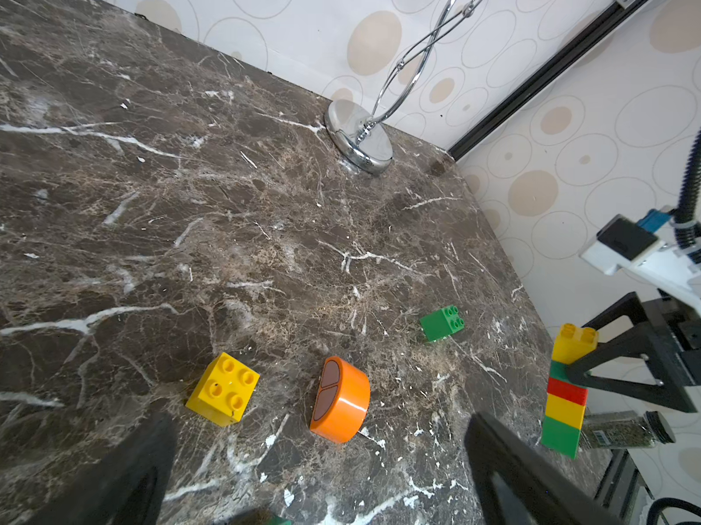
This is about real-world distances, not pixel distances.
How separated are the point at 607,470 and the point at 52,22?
983 millimetres

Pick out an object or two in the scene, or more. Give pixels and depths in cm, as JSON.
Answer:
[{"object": "yellow square brick", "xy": [223, 389], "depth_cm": 18.5}]

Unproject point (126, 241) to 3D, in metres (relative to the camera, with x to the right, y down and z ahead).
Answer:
(-0.183, -0.016, 0.220)

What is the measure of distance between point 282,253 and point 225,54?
311 millimetres

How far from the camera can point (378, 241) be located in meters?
0.441

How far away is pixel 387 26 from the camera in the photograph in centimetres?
52.7

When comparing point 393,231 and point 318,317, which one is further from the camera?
point 393,231

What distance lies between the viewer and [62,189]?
0.206m

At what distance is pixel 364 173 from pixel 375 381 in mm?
321

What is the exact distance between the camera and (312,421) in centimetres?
25.3

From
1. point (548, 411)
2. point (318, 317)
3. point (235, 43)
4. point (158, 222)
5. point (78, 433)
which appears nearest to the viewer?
point (78, 433)

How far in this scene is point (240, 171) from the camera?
0.331 meters

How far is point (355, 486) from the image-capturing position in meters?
0.256

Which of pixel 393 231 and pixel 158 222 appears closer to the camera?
pixel 158 222

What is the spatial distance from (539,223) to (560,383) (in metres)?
0.536

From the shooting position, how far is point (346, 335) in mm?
324

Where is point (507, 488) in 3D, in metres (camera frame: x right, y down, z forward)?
(0.041, 0.057, 0.083)

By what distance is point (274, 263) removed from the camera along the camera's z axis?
0.997 feet
